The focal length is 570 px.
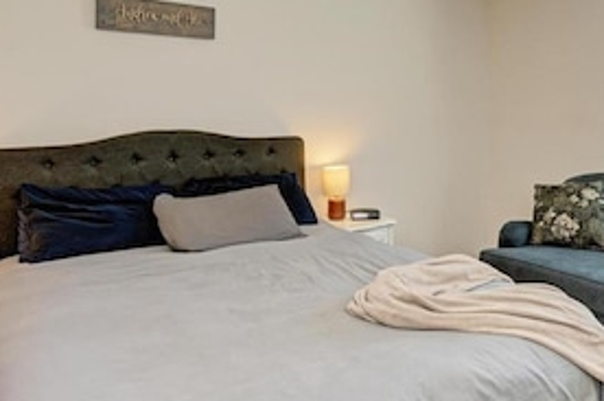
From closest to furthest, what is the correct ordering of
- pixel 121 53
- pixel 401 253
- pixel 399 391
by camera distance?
pixel 399 391
pixel 401 253
pixel 121 53

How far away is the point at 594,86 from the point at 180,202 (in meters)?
2.86

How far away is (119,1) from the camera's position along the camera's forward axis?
316 cm

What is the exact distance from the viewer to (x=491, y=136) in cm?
471

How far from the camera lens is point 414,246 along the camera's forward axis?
4466 mm

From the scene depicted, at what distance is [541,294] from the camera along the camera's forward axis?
1885mm

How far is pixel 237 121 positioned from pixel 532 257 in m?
1.95

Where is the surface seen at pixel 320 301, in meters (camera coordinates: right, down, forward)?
(0.09, 0.33, 2.06)

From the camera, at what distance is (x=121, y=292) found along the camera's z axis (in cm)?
223

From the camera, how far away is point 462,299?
6.06 ft

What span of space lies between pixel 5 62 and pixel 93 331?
1748mm

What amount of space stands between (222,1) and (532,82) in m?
2.44

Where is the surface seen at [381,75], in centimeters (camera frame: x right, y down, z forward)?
(61, -94, 411)

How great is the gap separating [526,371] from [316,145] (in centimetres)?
254

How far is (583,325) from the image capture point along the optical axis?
68.8 inches

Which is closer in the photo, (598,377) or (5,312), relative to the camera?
(598,377)

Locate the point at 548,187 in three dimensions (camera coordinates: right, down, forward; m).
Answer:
(1.61, -0.08, 3.51)

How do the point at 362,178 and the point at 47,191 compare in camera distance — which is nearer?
the point at 47,191

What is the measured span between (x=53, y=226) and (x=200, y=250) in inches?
24.7

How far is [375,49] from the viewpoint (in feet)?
13.3

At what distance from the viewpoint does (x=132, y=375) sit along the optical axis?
1546 mm

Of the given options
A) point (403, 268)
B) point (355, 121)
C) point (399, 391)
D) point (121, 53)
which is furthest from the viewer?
point (355, 121)

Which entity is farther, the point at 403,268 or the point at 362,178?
the point at 362,178
